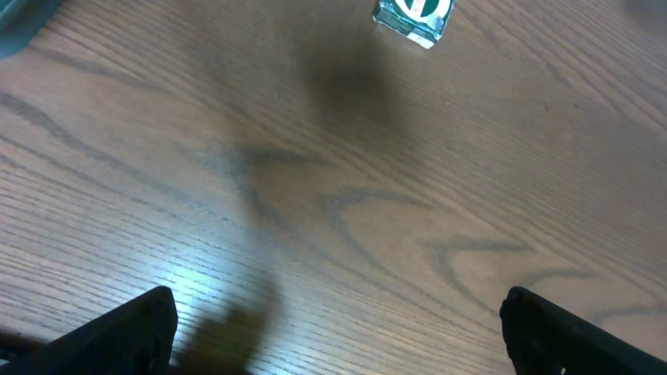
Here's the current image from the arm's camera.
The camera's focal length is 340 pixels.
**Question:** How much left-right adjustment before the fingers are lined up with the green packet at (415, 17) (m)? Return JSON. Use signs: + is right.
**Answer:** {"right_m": 0.07}

